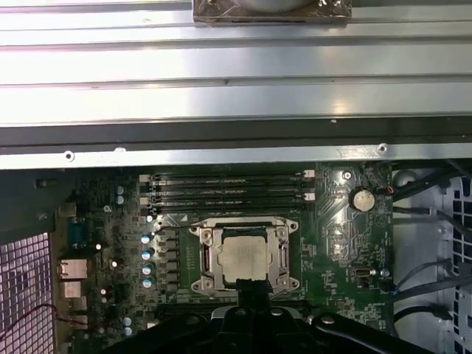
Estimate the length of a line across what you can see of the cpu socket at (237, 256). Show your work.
Physical size: about 8.4 cm
Endpoints: (200, 257), (288, 255)
Size in the image = sqrt((288 - 200)^2 + (257 - 255)^2) = 88 px
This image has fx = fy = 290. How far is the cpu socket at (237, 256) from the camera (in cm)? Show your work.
Depth = focal length * physical size / size in the image = 290 * 8.4 / 88 = 27.7 cm
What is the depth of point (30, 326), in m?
0.220
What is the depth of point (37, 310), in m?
0.228
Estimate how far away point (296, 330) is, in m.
0.102
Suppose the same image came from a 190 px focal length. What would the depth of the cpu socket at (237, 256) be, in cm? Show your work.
Depth = focal length * physical size / size in the image = 190 * 8.4 / 88 = 18.1 cm
